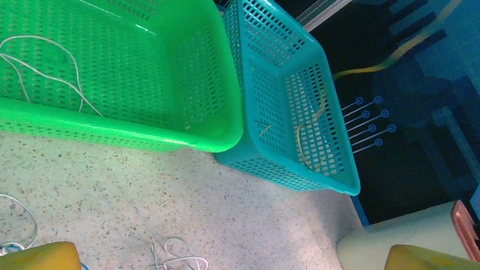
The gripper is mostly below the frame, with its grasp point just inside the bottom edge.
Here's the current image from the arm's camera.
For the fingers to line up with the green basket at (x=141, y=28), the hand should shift 13.2 centimeters left.
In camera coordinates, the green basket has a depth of 44.5 centimeters.
